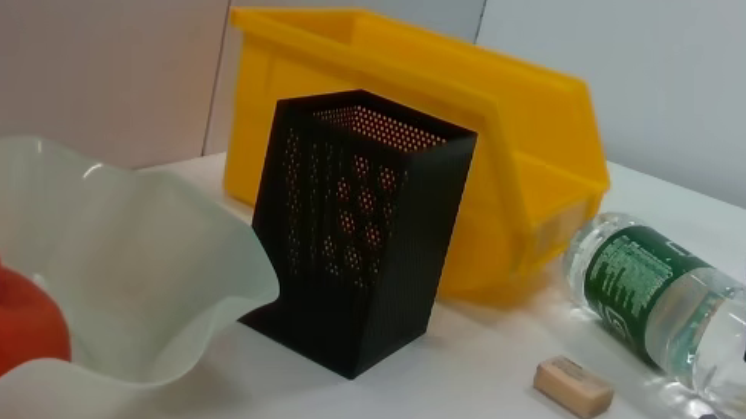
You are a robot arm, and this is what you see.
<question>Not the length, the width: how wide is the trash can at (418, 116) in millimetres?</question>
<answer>~96 mm</answer>
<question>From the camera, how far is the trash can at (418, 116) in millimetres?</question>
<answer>~465 mm</answer>
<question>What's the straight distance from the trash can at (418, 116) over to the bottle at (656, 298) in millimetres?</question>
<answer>~154 mm</answer>
